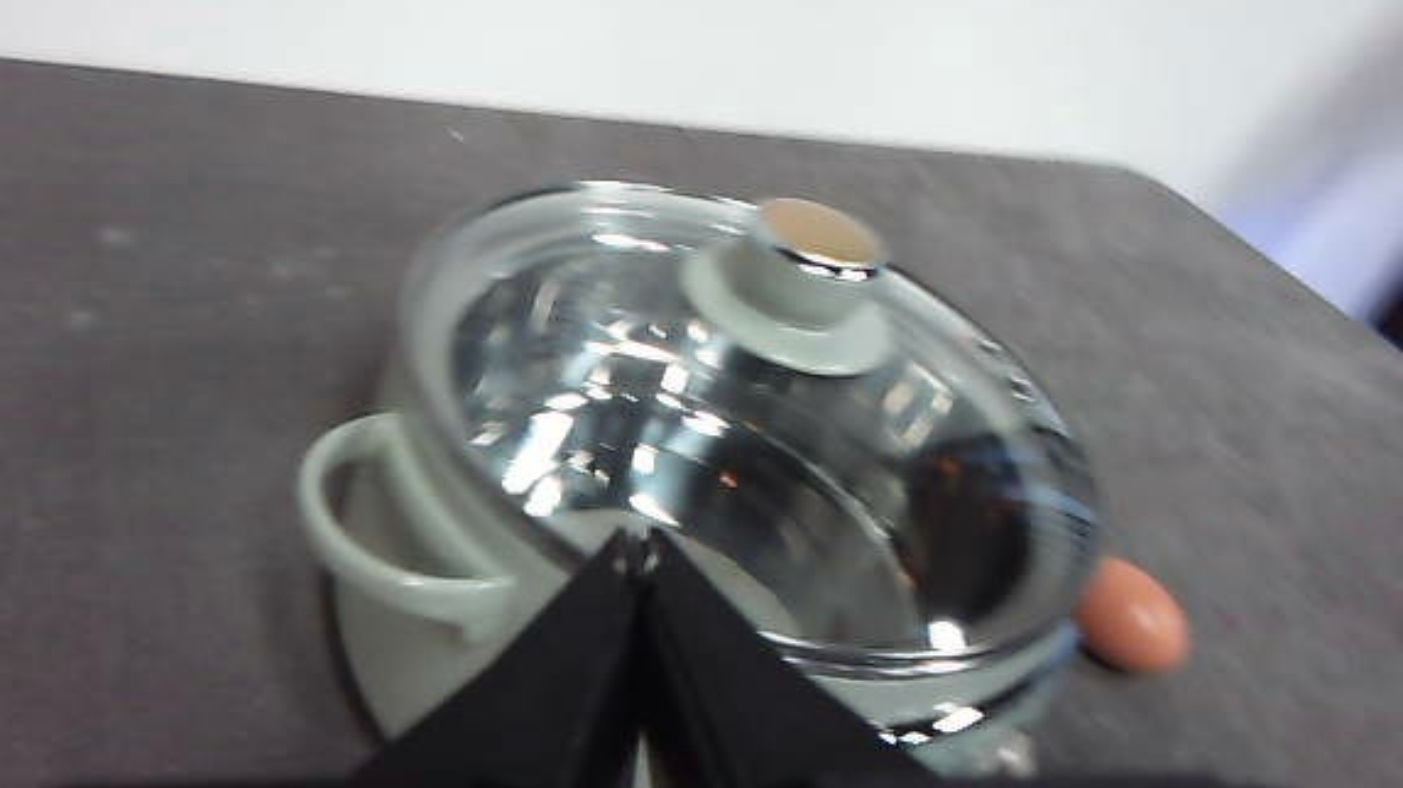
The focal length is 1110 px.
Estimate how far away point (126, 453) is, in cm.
44.6
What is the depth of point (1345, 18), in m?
1.117
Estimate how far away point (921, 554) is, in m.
0.437
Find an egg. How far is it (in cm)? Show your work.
Location: (1134, 622)
Opposite edges: (1116, 667), (1156, 580)
Size in pixels = √((1156 − 1116)² + (667 − 580)²) = 96 px
Actual size ≈ 4.4 cm
Depth = focal length × actual size ÷ size in pixels = 1110 × 4.4 ÷ 96 = 50.9 cm
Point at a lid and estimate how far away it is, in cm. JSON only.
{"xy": [623, 400], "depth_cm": 45.4}
